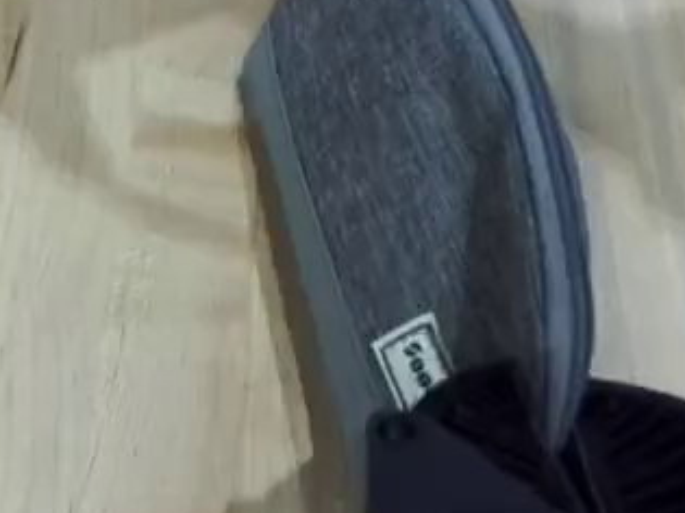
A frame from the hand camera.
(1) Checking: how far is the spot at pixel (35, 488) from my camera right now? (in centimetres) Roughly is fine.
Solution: It's roughly 23 cm from the lens.
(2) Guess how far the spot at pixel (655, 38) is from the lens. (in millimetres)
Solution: 406 mm or so.
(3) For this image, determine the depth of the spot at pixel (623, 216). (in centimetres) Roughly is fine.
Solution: 35 cm, roughly.
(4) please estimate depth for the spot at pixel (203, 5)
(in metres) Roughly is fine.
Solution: It's roughly 0.32 m from the lens.
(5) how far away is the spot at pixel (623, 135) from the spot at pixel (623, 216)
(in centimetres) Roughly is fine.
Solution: Just about 4 cm.
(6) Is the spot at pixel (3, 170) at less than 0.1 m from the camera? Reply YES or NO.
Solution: NO.
